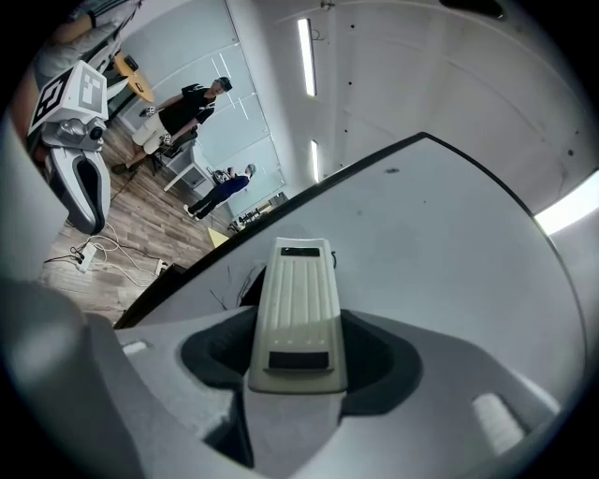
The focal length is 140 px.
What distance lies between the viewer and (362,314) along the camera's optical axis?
77mm

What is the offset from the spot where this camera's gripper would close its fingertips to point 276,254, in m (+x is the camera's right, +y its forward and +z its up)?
(-0.010, 0.003, 0.040)

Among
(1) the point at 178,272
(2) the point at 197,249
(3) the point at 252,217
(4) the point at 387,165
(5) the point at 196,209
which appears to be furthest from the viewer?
(3) the point at 252,217

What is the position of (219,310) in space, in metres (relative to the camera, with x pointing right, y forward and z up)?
(-0.094, 0.144, -0.086)

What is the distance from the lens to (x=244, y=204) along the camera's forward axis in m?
5.020

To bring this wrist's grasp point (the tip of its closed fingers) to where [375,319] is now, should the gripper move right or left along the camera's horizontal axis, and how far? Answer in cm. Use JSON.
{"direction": "right", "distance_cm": 5.1}

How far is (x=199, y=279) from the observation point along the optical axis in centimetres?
17.2

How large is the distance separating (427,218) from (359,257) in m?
0.107

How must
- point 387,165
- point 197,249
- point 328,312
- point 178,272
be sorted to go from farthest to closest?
point 197,249, point 387,165, point 178,272, point 328,312

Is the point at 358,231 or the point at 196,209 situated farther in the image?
the point at 196,209

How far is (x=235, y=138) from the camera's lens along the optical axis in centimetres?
307.5

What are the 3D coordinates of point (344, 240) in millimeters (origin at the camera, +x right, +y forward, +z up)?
(52, 154, -4)

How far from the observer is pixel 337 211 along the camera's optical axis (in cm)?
17.6

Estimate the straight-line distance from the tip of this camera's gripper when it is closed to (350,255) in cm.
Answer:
8.0

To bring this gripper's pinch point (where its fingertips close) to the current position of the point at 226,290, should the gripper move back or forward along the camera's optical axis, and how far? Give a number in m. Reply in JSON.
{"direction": "forward", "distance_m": 0.049}

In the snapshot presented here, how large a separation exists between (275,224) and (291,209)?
3.1 cm

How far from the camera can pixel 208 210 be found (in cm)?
266.1

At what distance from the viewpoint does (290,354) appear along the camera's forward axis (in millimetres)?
67

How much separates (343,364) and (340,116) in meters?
4.040

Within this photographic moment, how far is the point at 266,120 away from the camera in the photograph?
3.109m

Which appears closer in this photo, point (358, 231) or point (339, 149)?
point (358, 231)

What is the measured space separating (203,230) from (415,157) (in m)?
3.247

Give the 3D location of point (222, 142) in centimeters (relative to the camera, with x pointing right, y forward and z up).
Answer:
(-194.7, 295.3, 243.7)

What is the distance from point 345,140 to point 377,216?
4002 mm

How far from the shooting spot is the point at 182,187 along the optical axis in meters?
2.687

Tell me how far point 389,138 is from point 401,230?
3.220 metres

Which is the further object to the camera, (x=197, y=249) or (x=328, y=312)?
(x=197, y=249)
